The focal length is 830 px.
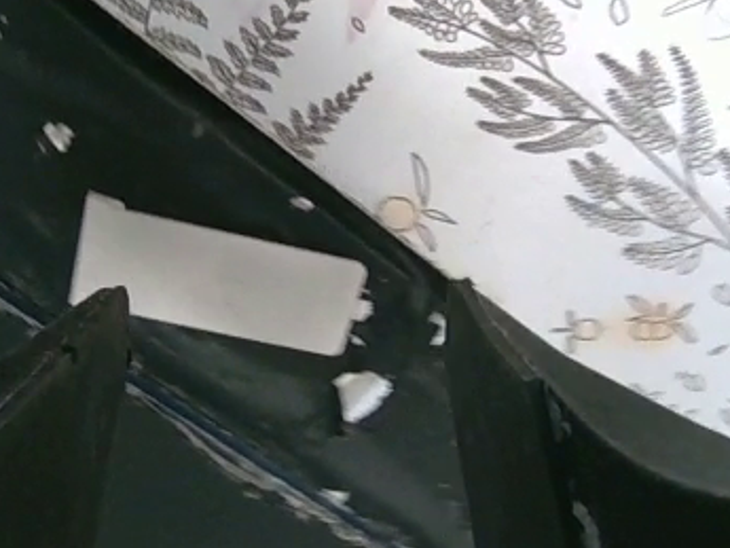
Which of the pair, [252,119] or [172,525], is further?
[172,525]

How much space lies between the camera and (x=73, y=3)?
0.499 ft

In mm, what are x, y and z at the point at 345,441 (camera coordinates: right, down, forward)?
(-5, 40, 206)

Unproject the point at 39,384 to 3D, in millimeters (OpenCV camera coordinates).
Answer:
(-39, 13, 97)

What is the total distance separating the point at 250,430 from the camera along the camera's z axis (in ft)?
0.662

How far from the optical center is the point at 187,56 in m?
0.155

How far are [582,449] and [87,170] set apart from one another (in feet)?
0.397

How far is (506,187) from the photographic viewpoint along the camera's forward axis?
0.173 meters

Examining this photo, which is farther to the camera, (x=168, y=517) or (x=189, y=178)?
(x=168, y=517)

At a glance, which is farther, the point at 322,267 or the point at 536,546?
the point at 322,267

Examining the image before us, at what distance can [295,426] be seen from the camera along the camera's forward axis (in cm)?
20.3

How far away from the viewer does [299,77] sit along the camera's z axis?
6.24 inches

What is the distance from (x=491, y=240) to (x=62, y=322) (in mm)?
94

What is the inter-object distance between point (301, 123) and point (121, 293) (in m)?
0.050

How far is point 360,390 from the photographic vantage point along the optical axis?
200mm

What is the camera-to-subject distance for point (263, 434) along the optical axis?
0.666 ft

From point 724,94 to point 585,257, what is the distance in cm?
4.3

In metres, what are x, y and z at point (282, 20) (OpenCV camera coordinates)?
(-0.016, -0.048, 0.153)

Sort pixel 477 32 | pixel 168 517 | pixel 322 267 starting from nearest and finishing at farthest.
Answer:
pixel 477 32 → pixel 322 267 → pixel 168 517

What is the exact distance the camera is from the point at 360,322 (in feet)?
0.626

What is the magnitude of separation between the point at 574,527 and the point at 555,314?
0.347 feet

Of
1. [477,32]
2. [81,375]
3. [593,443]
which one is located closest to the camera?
[593,443]

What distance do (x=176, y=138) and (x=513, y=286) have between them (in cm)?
7.9
